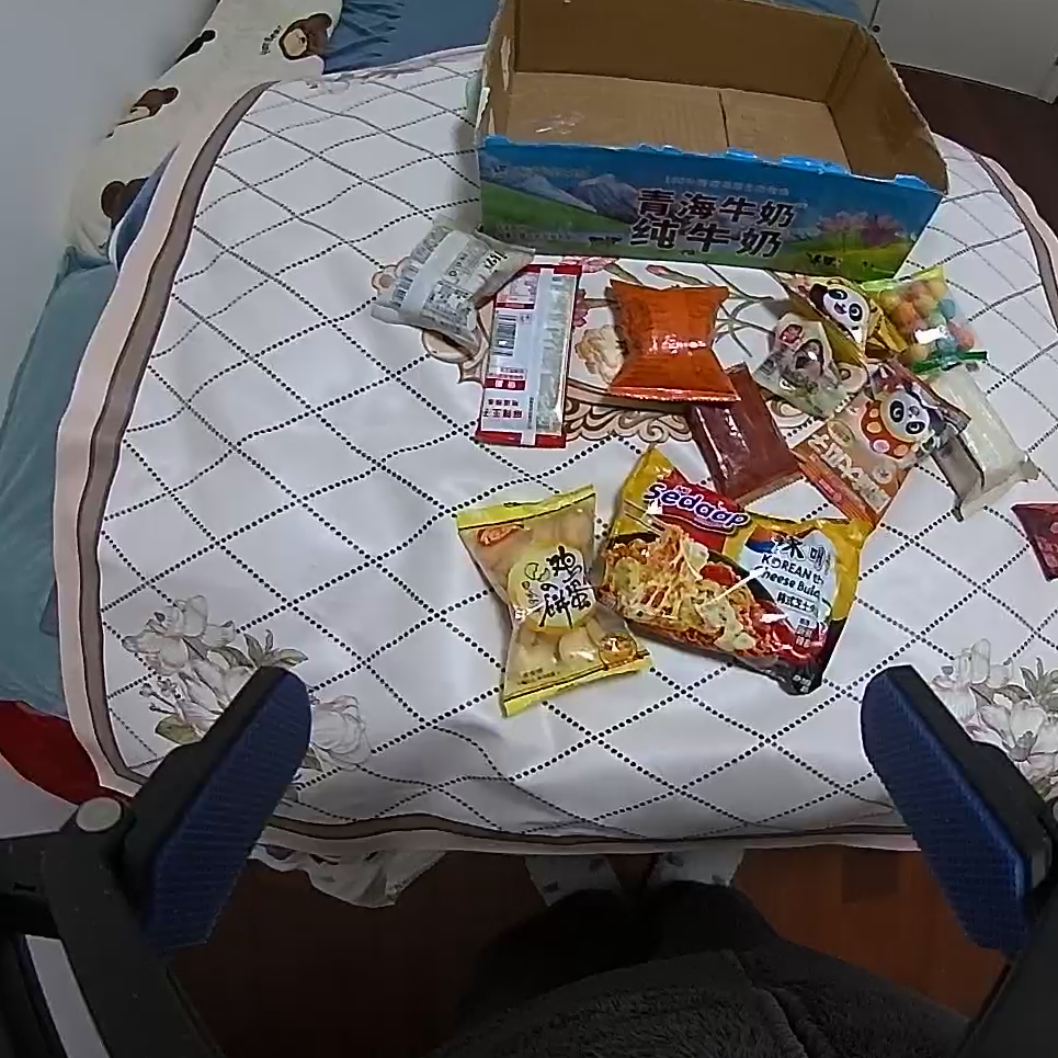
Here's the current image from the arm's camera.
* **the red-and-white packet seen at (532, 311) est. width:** 5.5 cm
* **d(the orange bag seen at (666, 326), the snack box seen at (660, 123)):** 24.8 cm
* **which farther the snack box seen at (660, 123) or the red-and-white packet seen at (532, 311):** the snack box
